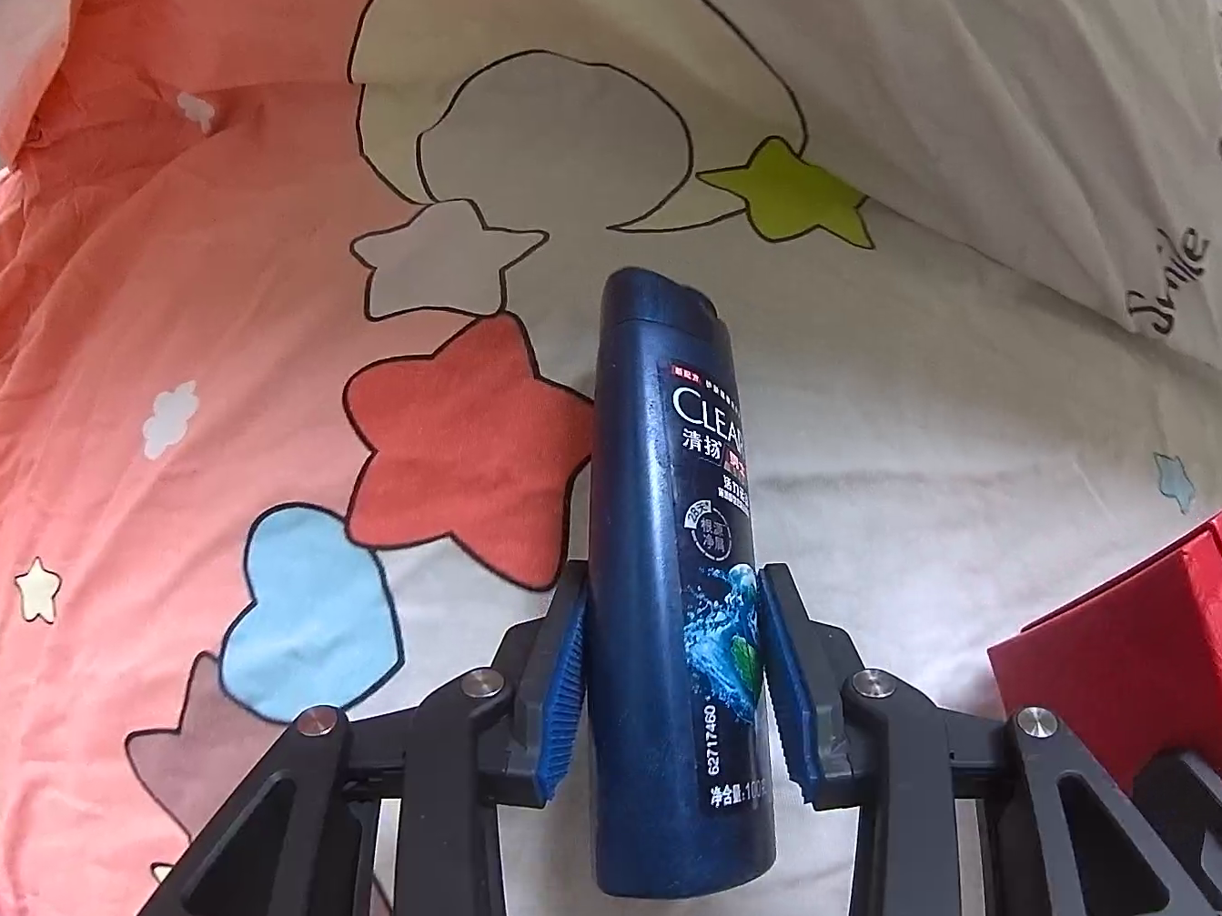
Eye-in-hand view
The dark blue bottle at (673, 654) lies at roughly 93 millimeters from the camera.
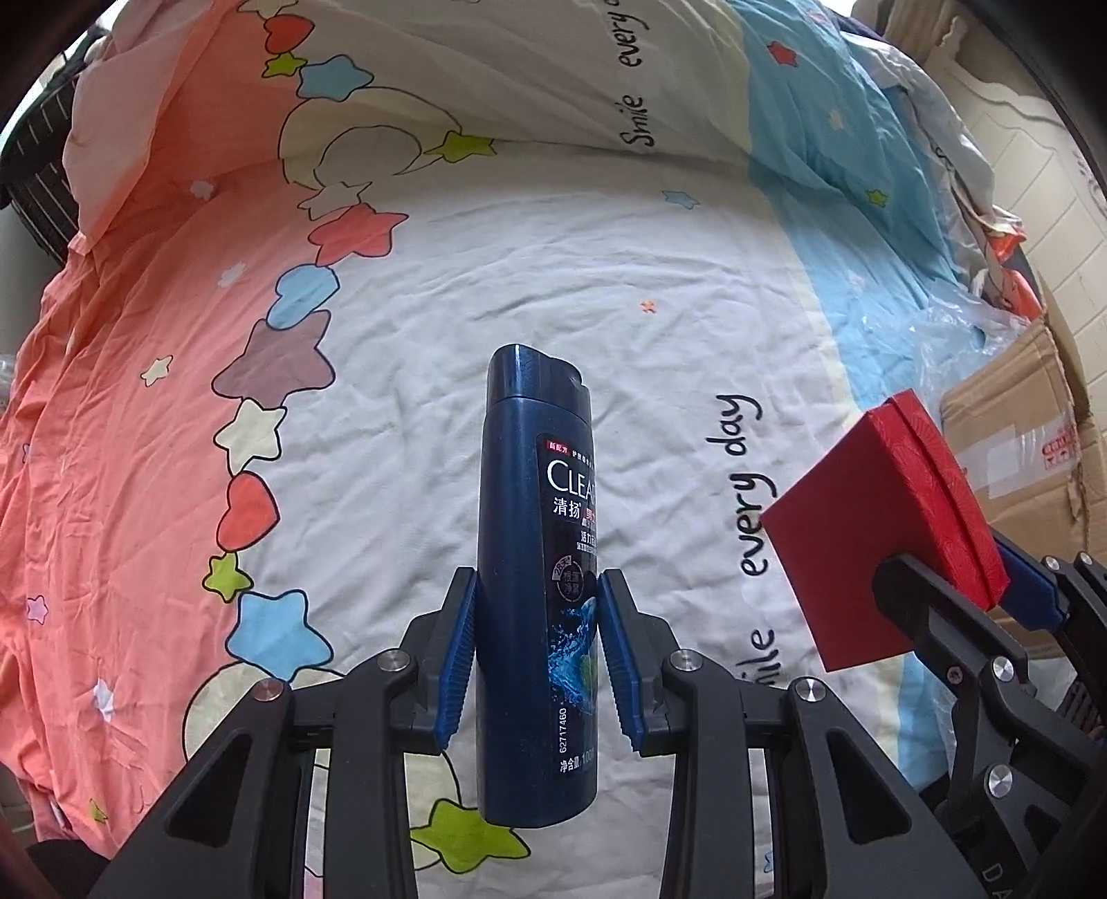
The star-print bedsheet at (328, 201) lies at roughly 290 millimeters from the camera.
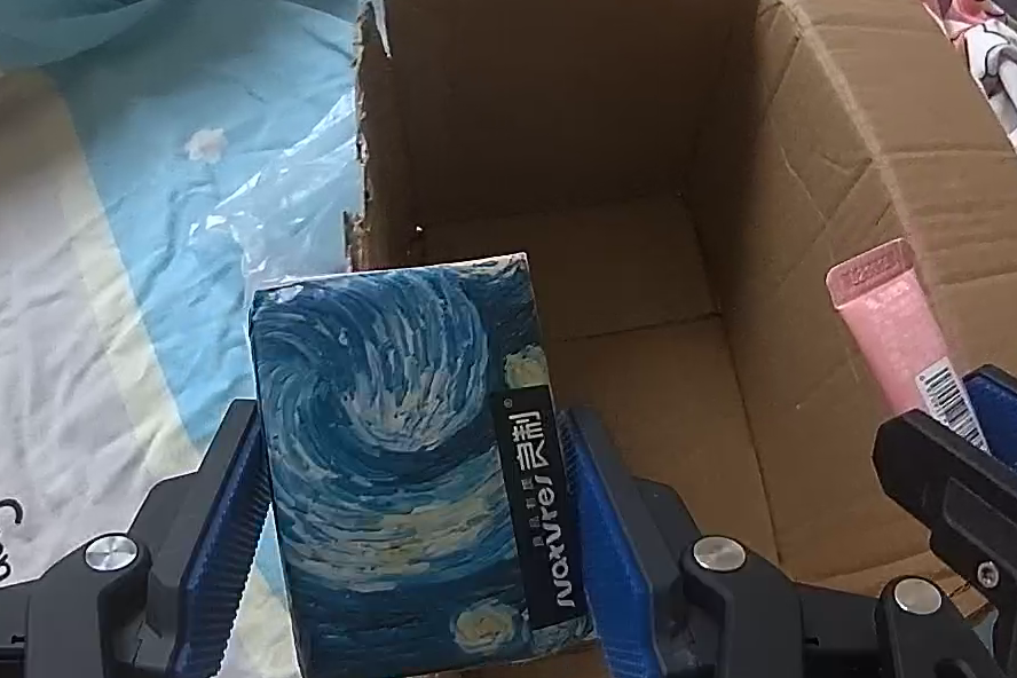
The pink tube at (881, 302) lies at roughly 116 millimeters from the camera.
